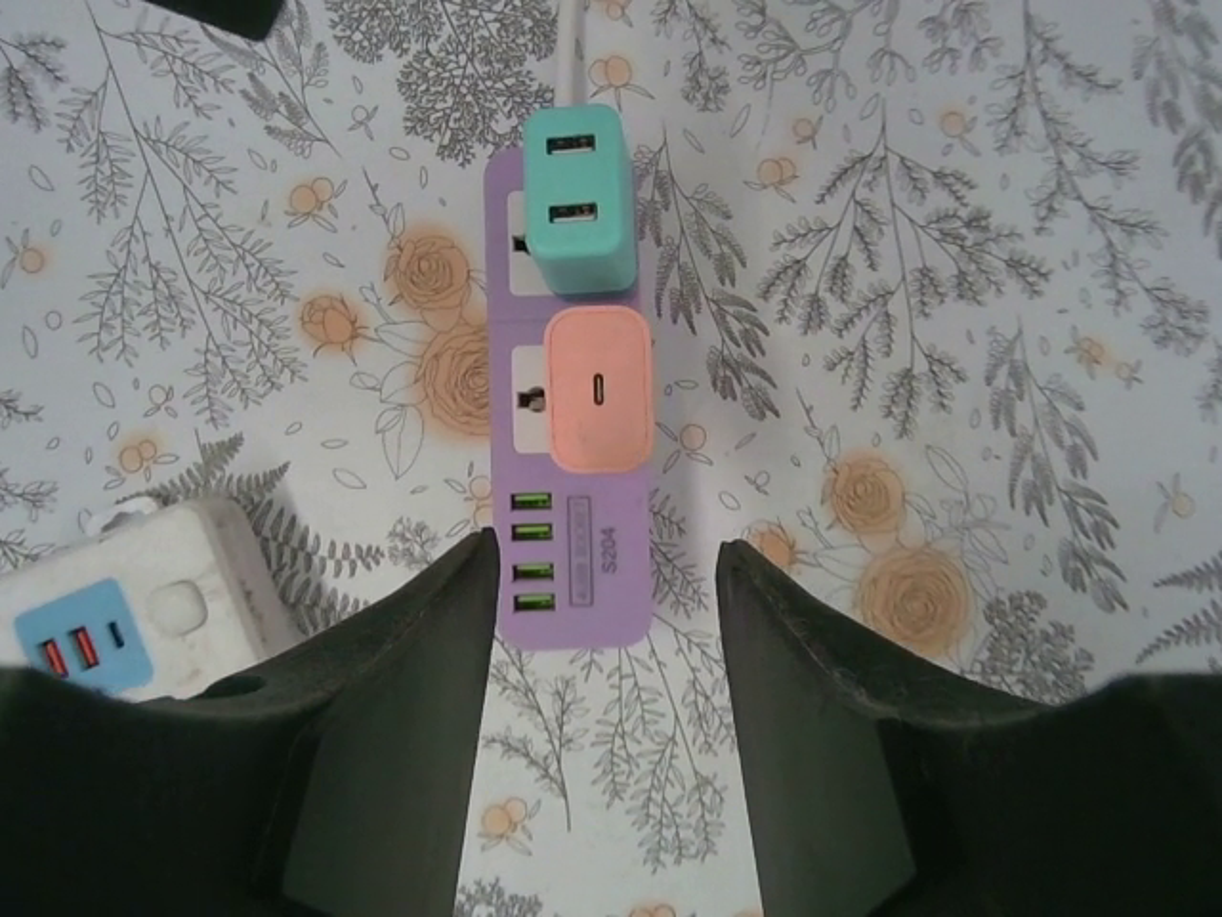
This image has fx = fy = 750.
**Question:** After a quarter turn clockwise of the image, which of the teal plug at pixel x=579, y=197 or the pink plug at pixel x=600, y=394 lies closer to the right edge?
**Answer:** the teal plug

**Question:** Counting pixel rows from the top of the image, which of the teal plug at pixel x=579, y=197 or the purple socket strip at pixel x=573, y=574 has the higher row index?
**Answer:** the purple socket strip

